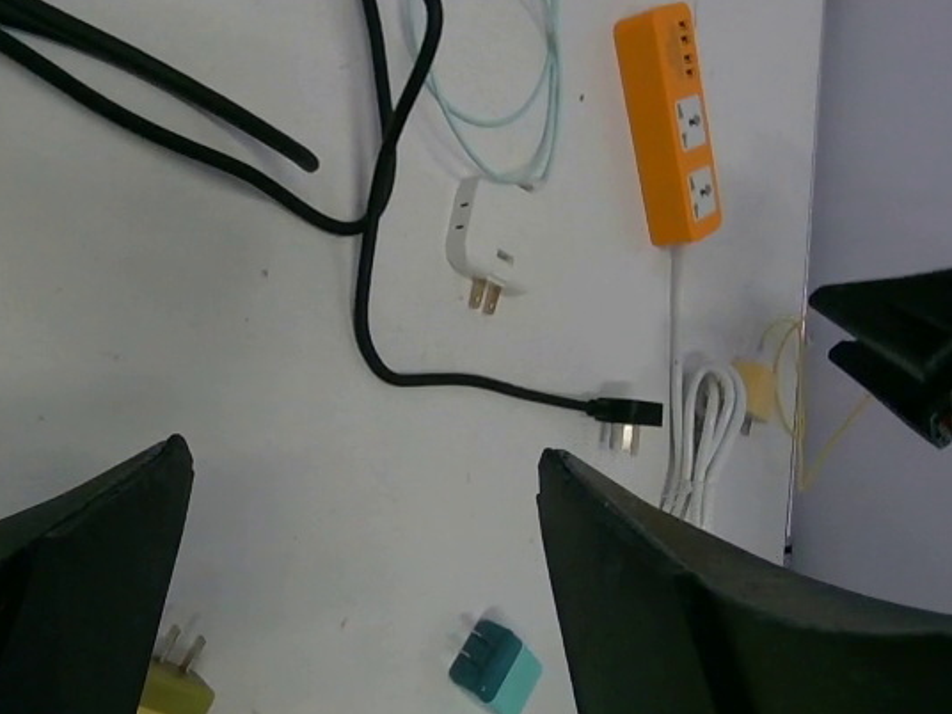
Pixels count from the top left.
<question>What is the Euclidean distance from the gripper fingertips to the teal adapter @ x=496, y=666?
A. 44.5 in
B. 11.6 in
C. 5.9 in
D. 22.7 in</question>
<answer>B</answer>
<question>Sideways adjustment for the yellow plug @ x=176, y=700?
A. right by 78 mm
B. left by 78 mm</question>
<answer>B</answer>
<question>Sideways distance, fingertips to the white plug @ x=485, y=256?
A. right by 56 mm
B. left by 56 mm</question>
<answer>A</answer>
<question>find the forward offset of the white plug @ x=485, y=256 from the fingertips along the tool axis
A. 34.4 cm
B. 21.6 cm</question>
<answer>B</answer>
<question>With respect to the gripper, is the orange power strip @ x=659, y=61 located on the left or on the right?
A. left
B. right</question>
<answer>B</answer>
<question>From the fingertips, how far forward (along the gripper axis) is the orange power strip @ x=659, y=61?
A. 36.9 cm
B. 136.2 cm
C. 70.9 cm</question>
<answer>A</answer>
